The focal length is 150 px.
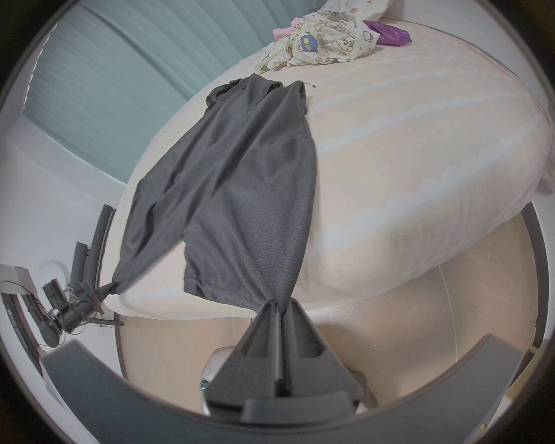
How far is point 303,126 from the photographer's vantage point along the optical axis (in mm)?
144

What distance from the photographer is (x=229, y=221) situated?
0.453 ft

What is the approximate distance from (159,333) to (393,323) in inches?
54.68

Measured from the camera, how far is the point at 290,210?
0.374 feet

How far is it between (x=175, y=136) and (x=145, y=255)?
49.2cm

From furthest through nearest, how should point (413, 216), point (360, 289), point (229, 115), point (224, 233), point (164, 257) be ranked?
point (229, 115) > point (164, 257) > point (224, 233) > point (360, 289) > point (413, 216)

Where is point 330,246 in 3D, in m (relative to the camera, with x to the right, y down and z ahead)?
(0.037, 0.017, 0.100)

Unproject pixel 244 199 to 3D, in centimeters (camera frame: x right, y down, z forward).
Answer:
(-3.0, -2.2, 14.0)

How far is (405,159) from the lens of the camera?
0.295ft

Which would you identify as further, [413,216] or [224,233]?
[224,233]

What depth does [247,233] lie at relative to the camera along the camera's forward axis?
127 millimetres

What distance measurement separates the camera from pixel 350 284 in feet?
0.335

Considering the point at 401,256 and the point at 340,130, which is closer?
the point at 401,256

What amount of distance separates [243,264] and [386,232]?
110 mm

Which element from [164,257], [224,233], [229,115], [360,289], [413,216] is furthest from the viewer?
[229,115]

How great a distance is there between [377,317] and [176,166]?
0.656 m

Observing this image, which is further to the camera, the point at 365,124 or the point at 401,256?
the point at 365,124

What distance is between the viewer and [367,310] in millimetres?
374

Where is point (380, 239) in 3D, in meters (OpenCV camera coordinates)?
(0.070, 0.012, 0.088)

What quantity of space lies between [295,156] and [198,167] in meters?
0.157

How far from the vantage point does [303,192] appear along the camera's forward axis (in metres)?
0.113

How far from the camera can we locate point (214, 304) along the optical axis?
5.91 inches

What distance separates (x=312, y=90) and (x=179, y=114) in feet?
3.365
